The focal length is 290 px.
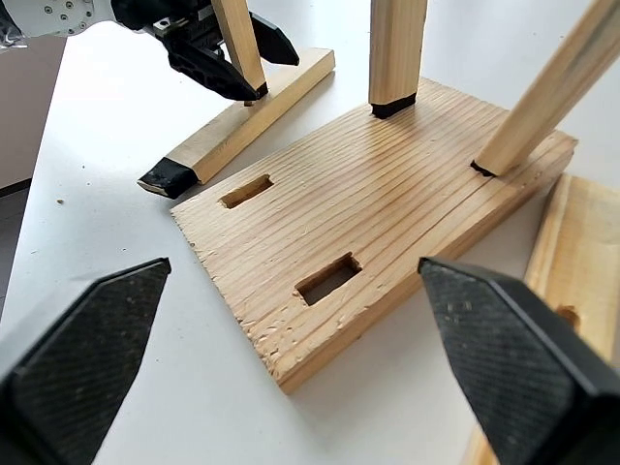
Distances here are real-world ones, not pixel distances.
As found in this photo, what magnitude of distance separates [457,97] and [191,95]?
0.886ft

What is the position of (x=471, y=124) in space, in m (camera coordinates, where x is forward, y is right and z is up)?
(0.201, 0.113, 0.085)

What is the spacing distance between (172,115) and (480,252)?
0.311 metres

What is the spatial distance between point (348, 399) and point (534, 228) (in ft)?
0.489

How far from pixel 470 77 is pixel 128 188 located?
32.7 centimetres

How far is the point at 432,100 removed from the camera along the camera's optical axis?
0.223 meters

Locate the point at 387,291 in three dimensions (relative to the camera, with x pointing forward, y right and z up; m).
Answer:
(0.142, 0.040, -0.021)

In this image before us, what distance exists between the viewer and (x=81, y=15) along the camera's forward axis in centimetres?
23.1

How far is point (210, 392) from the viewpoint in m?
0.148

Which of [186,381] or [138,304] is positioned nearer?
[138,304]

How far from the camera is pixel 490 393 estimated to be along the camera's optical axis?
0.065m

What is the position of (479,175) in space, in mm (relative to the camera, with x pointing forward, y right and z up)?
(174, 102, 43)

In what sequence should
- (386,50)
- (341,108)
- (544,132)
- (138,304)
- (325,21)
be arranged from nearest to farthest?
(138,304), (544,132), (386,50), (341,108), (325,21)

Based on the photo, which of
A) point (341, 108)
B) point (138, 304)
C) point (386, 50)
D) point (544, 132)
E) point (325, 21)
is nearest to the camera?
point (138, 304)

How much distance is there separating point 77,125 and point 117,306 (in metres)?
0.359

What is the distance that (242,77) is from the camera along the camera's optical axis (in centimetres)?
24.3

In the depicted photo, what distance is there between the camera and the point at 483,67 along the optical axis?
28.7 cm

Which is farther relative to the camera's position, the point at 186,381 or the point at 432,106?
the point at 432,106

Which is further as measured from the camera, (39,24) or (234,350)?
(39,24)

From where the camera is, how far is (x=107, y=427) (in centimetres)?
6.7

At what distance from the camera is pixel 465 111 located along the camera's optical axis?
210 millimetres

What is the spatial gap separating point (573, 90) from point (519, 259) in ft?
0.281

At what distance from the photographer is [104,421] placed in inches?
2.57
